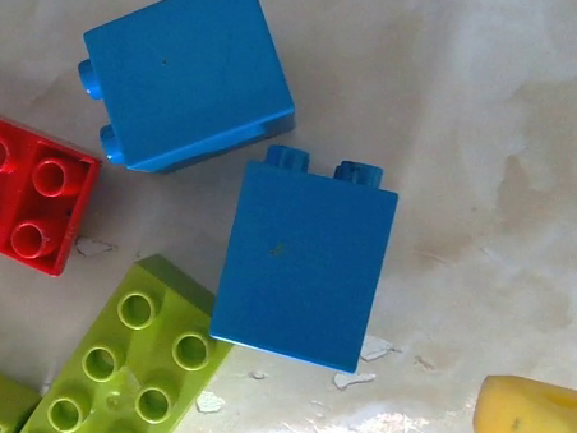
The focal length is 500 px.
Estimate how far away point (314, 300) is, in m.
0.104
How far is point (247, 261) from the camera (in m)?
0.106
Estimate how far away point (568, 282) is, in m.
0.126
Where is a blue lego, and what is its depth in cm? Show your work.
Pixel: (185, 72)
Opposite edges: (105, 104), (274, 46)
Apparent span = √((274 − 105)² + (104 − 46)²) = 179 px
Actual span ≈ 3.8 cm
Depth = focal length × actual span ÷ apparent span = 500 × 3.8 ÷ 179 = 10.6 cm
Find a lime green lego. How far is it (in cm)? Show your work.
Pixel: (146, 359)
Opposite edges: (73, 354), (174, 426)
Apparent span = √((174 − 73)² + (426 − 354)²) = 124 px
Actual span ≈ 3.1 cm
Depth = focal length × actual span ÷ apparent span = 500 × 3.1 ÷ 124 = 12.5 cm
